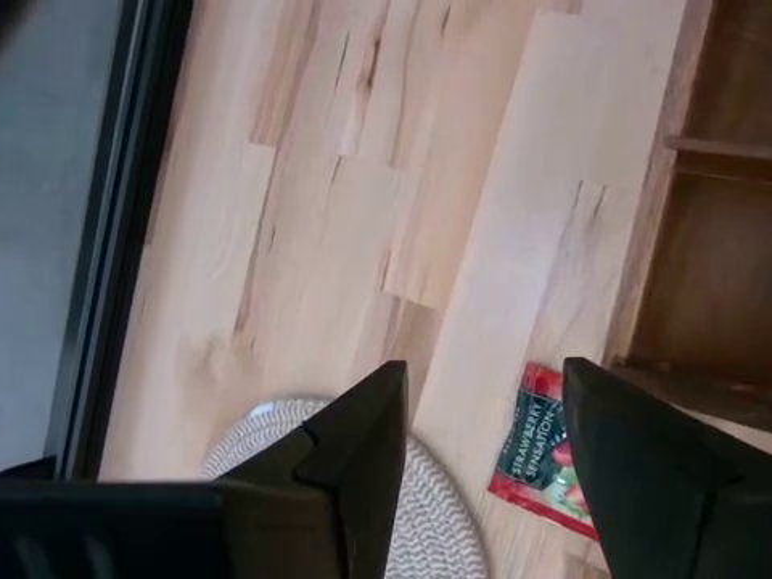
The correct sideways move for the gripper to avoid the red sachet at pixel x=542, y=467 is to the left.
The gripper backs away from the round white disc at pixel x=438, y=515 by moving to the right.
